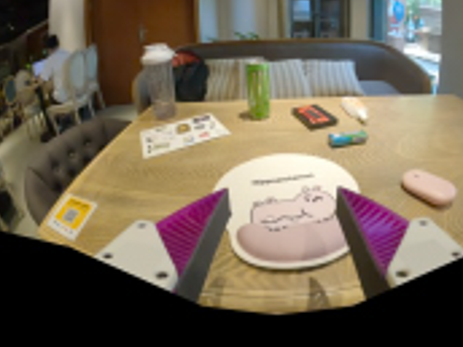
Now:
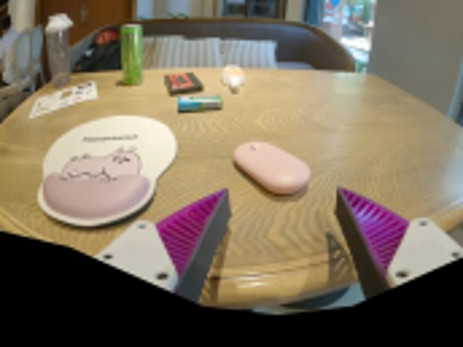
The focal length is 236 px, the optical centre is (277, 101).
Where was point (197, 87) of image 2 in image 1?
[332, 121]
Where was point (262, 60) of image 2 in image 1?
[347, 81]
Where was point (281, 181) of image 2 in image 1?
[442, 197]
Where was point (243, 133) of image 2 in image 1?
[394, 162]
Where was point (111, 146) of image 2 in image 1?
[293, 187]
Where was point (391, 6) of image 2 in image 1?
[457, 24]
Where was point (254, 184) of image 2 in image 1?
[422, 201]
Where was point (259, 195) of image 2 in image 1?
[428, 208]
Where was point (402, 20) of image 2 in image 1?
out of view
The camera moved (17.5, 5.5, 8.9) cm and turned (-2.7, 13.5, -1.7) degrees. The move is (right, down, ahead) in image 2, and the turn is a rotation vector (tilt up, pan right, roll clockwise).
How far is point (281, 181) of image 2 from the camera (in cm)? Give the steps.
Match in image 1: (442, 197)
Lens distortion: too large to triangulate
Estimated depth: about 24.1 cm
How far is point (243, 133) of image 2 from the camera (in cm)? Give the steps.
Match in image 1: (394, 162)
Lens distortion: too large to triangulate
Estimated depth: about 36.3 cm
